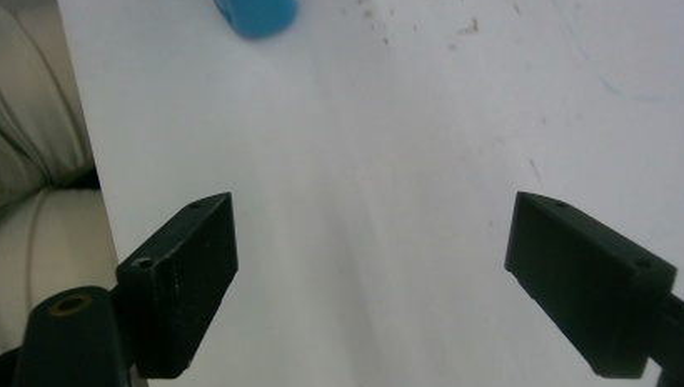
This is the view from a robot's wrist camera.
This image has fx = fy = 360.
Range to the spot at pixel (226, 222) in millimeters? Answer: I'd say 92 mm.
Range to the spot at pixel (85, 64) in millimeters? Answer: I'd say 220 mm.
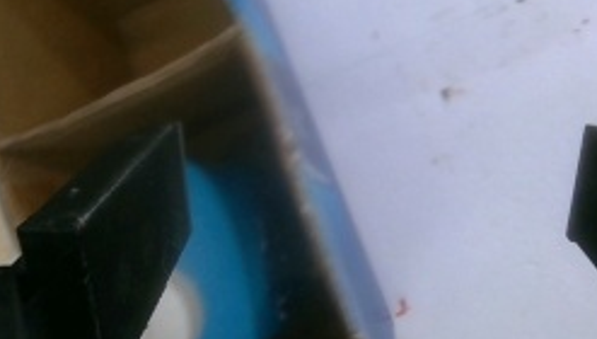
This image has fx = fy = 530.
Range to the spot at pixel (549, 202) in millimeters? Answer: I'd say 314 mm.
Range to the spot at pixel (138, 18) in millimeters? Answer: I'd say 340 mm.
